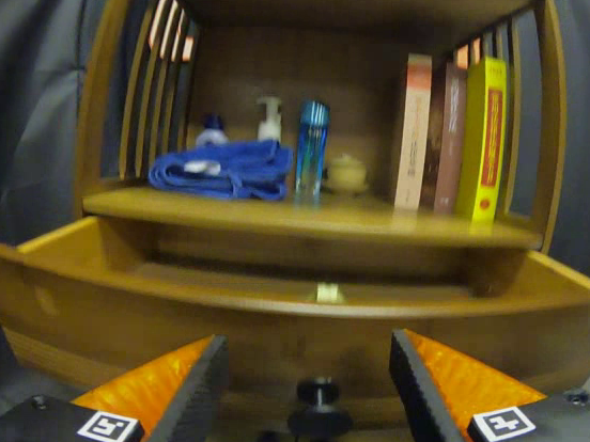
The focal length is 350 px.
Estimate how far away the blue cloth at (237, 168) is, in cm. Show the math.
Actual size ≈ 18.8 cm
Edges: (153, 164), (288, 171)
Apparent size = √((288 − 153)² + (171 − 164)²) = 135 px
Depth = focal length × actual size / apparent size = 350 × 18.8 / 135 = 48.7 cm
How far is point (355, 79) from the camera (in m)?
0.68
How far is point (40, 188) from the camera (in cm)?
80.3
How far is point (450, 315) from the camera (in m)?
0.19
